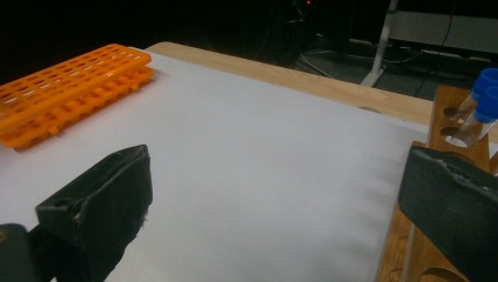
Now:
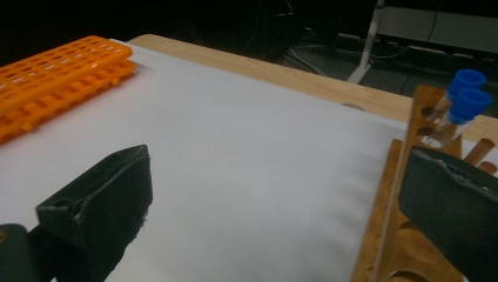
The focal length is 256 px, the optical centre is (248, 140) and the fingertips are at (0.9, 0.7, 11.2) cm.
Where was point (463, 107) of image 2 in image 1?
[490, 105]
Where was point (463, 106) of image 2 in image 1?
[490, 104]
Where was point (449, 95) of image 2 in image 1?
[474, 94]
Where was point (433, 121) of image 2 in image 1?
[457, 121]
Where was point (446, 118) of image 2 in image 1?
[472, 117]
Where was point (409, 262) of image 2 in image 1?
[440, 259]
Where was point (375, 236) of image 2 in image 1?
[399, 237]
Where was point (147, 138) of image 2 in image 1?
[162, 140]
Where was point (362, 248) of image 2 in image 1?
[385, 249]
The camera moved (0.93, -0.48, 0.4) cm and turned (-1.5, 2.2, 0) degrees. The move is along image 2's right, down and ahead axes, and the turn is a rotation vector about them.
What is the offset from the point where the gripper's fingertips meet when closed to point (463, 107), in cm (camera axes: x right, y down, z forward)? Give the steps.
Match in image 1: (490, 105)
Lens distortion: small
Without the rotation = (490, 105) rotated by (1.5, -2.2, 0) degrees = (473, 99)
Shift in x = 473 - 463 = 10 px
Pixels from centre = 473 - 248 = 225 px
Depth = (focal length * move right - pixels from centre * move ahead) / shift = (256 * 0.93 - 225 * 0.4) / 10 = (238.08 - 90) / 10 = 148.08 / 10 = 14.8 cm
Right of the camera: about 12.6 cm
Down from the camera: about -1.9 cm
From the fingertips = (right, down, depth) - fingertips = (12.6, -1.9, 14.8) - (0.9, 0.7, 11.2) = (11.7, -2.6, 3.6) cm
Between the fingers? no
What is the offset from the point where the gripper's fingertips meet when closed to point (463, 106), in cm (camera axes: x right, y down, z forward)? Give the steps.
Match in image 1: (490, 104)
Lens distortion: small
Without the rotation = (490, 104) rotated by (1.5, -2.2, 0) degrees = (473, 98)
Shift in x = 473 - 463 = 10 px
Pixels from centre = 473 - 248 = 225 px
Depth = (focal length * move right - pixels from centre * move ahead) / shift = (256 * 0.93 - 225 * 0.4) / 10 = (238.08 - 90) / 10 = 148.08 / 10 = 14.8 cm
Right of the camera: about 12.6 cm
Down from the camera: about -2.0 cm
From the fingertips = (right, down, depth) - fingertips = (12.6, -2.0, 14.8) - (0.9, 0.7, 11.2) = (11.7, -2.7, 3.6) cm
Between the fingers? no
